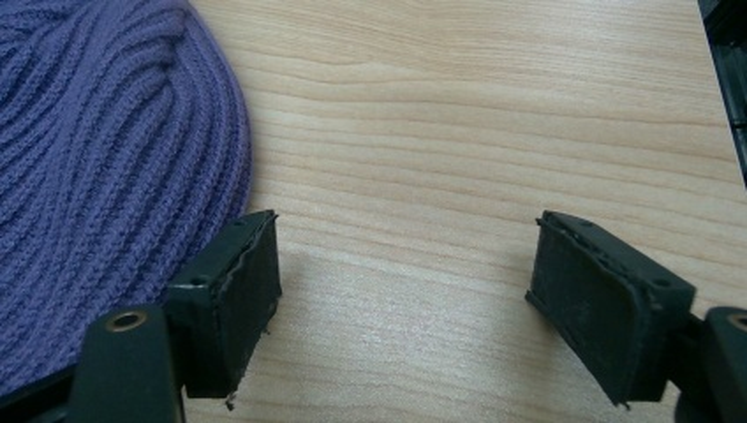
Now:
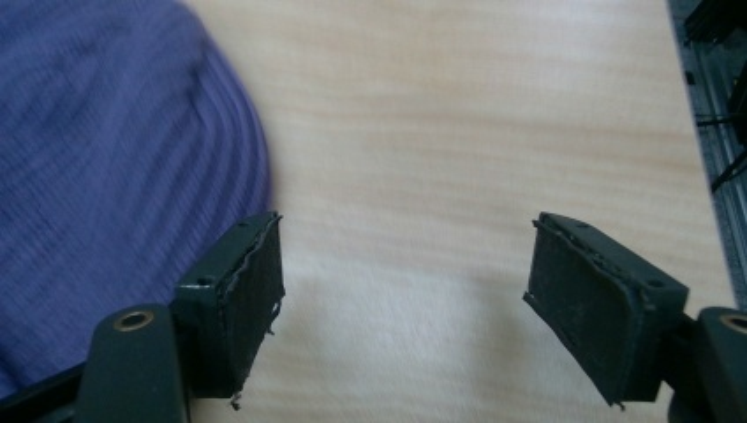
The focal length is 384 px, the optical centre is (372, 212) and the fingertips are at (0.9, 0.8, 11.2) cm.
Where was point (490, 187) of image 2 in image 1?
[495, 176]
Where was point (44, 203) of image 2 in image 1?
out of view
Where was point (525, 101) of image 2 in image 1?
[536, 85]
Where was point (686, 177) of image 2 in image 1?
[716, 169]
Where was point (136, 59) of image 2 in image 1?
[109, 28]
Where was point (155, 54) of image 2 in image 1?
[129, 23]
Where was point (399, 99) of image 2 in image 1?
[397, 81]
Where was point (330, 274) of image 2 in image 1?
[314, 267]
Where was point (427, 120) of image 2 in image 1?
[427, 104]
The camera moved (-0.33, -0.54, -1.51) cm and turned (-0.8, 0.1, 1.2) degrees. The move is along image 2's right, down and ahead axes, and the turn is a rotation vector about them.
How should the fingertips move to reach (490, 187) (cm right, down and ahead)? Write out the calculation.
Same point in image 1: (495, 176)
Lens distortion: small
Without the rotation = (495, 176) rotated by (0.8, -0.1, -1.2) degrees = (494, 168)
Parallax in y = 168 - 187 = -19 px
Pixels from centre = 168 - 212 = -44 px
Depth = (focal length * move down - pixels from centre * move ahead) / parallax = (384 * (-0.54) - (-44) * (-1.51)) / (-19) = (-207.36 - 66.44) / (-19) = -273.8 / (-19) = 14.4 cm
Right of the camera = (x - centre x) * depth / focal length = (490 - 372) * 14.4 / 384 = 4.4 cm
Down from the camera = (y - centre y) * depth / focal length = (187 - 212) * 14.4 / 384 = -0.9 cm
Offset = (right, down, depth) - fingertips = (4.4, -0.9, 14.4) - (0.9, 0.8, 11.2) = (3.5, -1.7, 3.2) cm
If I closed now, would that point be between the fingertips? no
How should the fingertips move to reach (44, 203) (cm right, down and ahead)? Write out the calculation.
Same point in image 1: out of view, so can't triangulate
Depth: about 13.4 cm
Right of the camera: about -11.6 cm
Down from the camera: about -0.3 cm
Offset = (right, down, depth) - fingertips = (-11.6, -0.3, 13.4) - (0.9, 0.8, 11.2) = (-12.5, -1.1, 2.2) cm
If I closed now, would that point be between the fingertips? no
